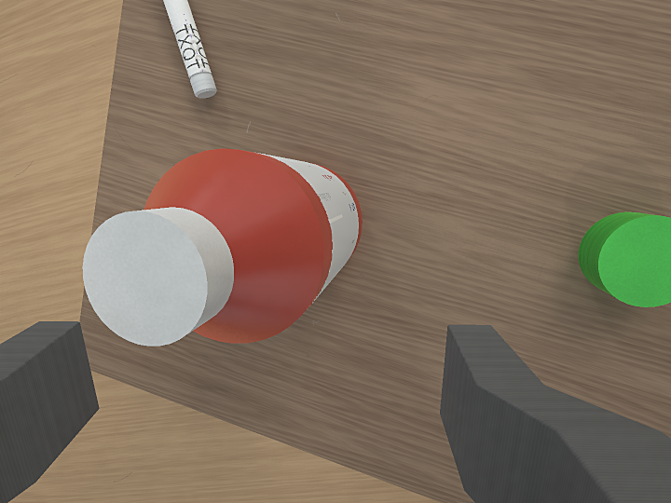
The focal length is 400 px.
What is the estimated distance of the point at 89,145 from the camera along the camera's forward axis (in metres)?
0.234

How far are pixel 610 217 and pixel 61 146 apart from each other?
0.969ft

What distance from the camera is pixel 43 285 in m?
0.257

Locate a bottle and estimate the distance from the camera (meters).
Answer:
(223, 250), 0.093 meters

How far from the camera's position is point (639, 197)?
18.5cm

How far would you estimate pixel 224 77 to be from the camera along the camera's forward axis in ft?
0.696

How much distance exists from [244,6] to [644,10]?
0.598 feet

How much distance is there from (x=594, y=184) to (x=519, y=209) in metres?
0.034

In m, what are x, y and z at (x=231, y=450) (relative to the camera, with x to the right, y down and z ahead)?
(-0.064, 0.123, 0.250)

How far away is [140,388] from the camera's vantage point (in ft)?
0.837

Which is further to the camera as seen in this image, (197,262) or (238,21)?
(238,21)

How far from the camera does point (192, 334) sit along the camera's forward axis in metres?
0.242

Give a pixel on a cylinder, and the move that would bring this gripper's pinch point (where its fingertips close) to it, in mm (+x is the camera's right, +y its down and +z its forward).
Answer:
[629, 258], offset (140, -24, 78)

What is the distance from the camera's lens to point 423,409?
8.74 inches

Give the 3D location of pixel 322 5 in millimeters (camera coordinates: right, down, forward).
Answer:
(-6, -120, 197)

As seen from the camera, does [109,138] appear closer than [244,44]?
No

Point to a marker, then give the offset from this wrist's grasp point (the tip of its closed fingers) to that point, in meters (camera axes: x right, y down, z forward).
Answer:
(191,47), offset (-0.056, -0.129, 0.109)

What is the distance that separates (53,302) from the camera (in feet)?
0.844

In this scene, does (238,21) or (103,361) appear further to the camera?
(103,361)

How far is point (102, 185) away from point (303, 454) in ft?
0.649
